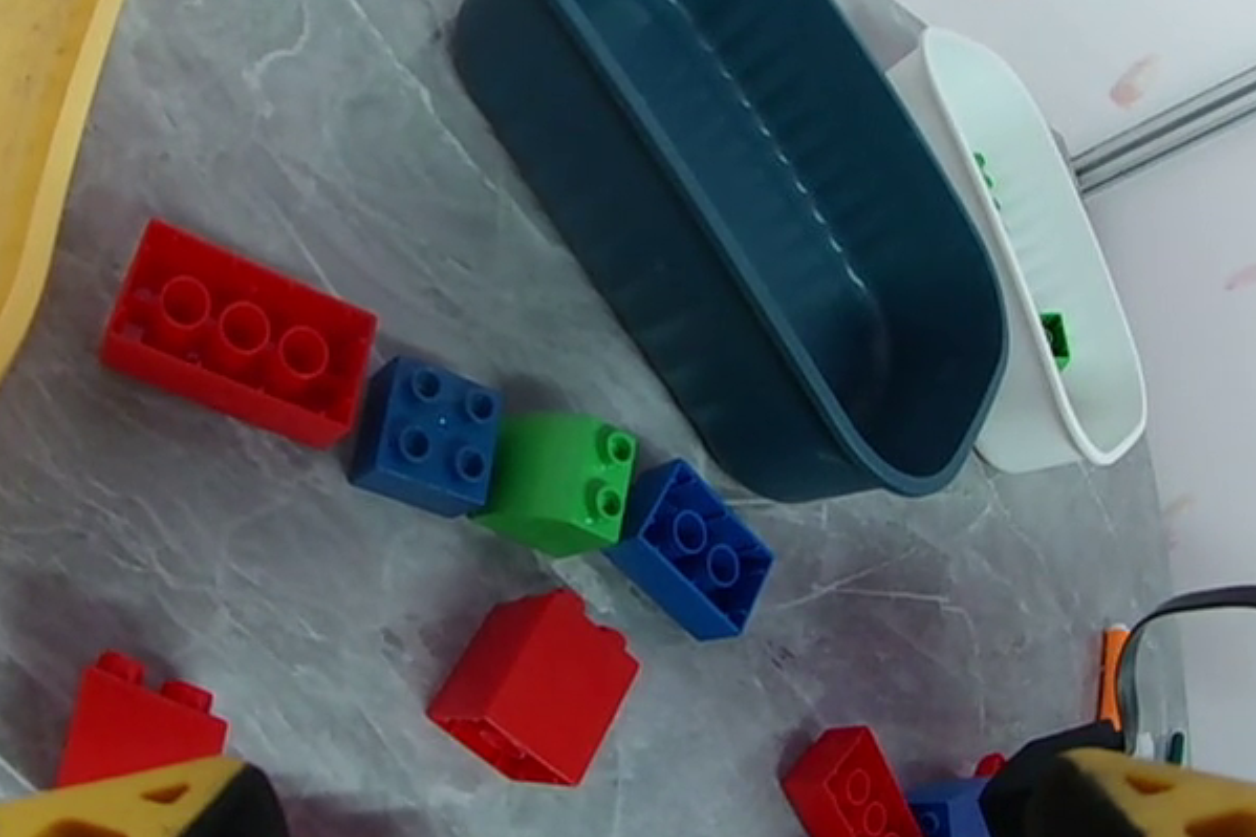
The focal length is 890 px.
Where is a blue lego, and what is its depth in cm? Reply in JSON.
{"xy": [688, 550], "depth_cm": 26.4}
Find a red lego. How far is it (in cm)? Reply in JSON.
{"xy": [210, 326], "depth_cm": 18.5}
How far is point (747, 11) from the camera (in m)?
0.360
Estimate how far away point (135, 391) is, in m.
0.185
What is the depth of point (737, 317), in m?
0.255
